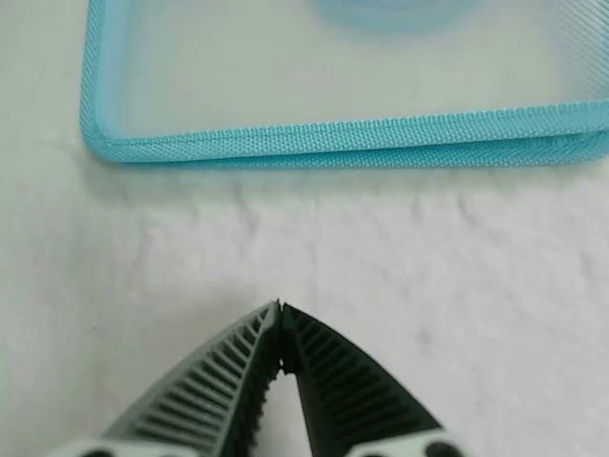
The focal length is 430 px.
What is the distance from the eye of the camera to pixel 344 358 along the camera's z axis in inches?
4.06

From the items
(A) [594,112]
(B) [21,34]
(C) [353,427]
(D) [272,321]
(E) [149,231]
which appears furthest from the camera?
(B) [21,34]

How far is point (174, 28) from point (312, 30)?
69 millimetres

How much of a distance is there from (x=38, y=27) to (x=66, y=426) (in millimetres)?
199

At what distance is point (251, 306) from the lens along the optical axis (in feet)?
0.527

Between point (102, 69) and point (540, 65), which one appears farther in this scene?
point (102, 69)

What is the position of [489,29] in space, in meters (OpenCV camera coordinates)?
(0.076, -0.082, 0.178)

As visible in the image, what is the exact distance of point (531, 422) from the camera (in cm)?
13.4

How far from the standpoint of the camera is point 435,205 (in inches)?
6.30

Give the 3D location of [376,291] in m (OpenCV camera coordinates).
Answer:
(0.026, 0.022, 0.154)

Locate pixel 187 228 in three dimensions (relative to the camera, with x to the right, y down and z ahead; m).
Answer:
(-0.047, 0.000, 0.175)

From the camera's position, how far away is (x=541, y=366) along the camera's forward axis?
138 millimetres

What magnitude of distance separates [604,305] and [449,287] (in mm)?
48

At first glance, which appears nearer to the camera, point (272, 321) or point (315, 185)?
point (272, 321)

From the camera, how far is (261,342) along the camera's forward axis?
0.110 m

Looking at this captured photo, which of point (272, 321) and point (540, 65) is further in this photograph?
point (540, 65)

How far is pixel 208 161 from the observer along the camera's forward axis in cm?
18.2

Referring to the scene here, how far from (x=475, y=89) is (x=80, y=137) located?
0.569ft

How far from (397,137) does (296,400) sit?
100 mm

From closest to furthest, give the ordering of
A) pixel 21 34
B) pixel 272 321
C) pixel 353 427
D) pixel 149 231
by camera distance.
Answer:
pixel 353 427 → pixel 272 321 → pixel 149 231 → pixel 21 34

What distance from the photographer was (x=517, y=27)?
0.176 metres

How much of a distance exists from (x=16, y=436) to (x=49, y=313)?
0.046 metres

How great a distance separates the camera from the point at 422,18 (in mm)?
185
